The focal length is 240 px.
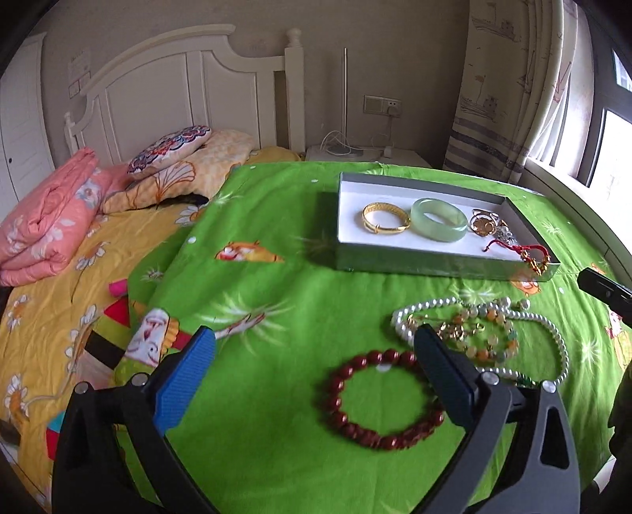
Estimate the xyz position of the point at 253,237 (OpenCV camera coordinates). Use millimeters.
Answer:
(-69, -26, 268)

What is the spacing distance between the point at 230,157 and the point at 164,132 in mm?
542

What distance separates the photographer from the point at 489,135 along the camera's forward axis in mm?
630

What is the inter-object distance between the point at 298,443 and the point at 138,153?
1456mm

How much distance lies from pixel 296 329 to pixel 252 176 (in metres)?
0.31

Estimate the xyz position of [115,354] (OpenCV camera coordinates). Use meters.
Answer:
(-0.344, 0.163, 0.291)

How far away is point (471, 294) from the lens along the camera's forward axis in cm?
20.3

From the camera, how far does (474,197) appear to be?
0.32 metres

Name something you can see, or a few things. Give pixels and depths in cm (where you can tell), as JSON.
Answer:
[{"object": "dark red bead bracelet", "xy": [379, 399]}, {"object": "mixed bead bracelet", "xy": [482, 336]}, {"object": "gold bangle", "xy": [385, 223]}, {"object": "grey tray", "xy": [435, 266], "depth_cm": 21.0}, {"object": "pearl necklace", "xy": [553, 340]}, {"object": "folded pink quilt", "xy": [44, 229]}]

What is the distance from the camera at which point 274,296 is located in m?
0.20

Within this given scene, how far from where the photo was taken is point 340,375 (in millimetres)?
149

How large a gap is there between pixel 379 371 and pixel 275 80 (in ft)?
3.55

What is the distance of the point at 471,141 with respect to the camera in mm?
679

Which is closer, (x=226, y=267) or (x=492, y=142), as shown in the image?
(x=226, y=267)

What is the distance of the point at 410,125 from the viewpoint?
94.8cm

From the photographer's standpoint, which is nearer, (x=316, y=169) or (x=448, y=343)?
(x=448, y=343)

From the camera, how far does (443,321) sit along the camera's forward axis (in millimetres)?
180
